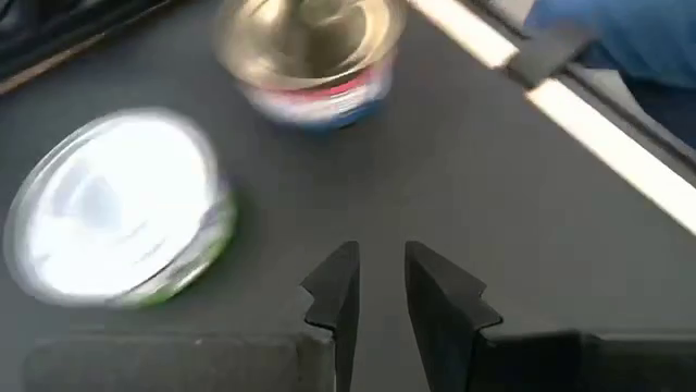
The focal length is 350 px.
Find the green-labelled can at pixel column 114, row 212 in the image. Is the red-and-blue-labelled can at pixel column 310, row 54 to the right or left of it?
right
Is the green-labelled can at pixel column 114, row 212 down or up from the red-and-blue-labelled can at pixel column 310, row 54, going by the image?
down
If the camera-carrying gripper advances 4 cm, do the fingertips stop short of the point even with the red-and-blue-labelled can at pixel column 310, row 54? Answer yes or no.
yes
